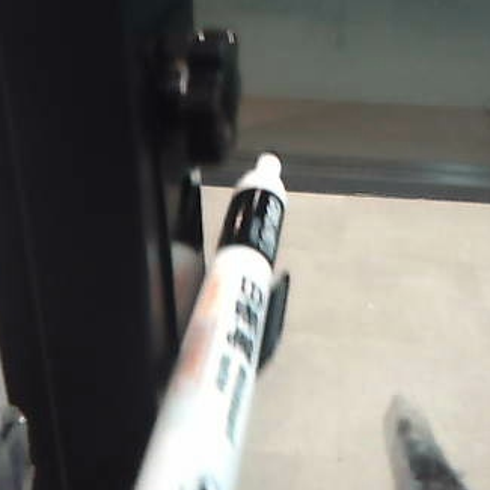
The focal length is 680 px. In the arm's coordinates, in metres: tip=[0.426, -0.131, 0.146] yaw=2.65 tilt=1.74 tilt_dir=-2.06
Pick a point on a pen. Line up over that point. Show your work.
Pen: at (222, 364)
Where the gripper would land: (209, 460)
Gap right in the picture ≈ 0.000 m
Gap up in the picture ≈ 0.018 m
Picture right, in the arm's axes = (cos(yaw), sin(yaw)) = (cos(2.65), sin(2.65)) = (-0.882, 0.472)
Picture up, in the arm's axes = (-sin(yaw), cos(yaw)) = (-0.472, -0.882)
Move = gap right * picture right + gap up * picture up = 0.000 * (-0.882, 0.472) + 0.018 * (-0.472, -0.882) = (-0.008, -0.016) m
Target = tip + move = (0.426, -0.131) + (-0.008, -0.016) = (0.418, -0.147) m
Distance to move = sqrt((-0.008)^2 + (-0.016)^2) = 0.018 m
Lined up already (within 0.02 m)? 0.018 < 0.02, so yes
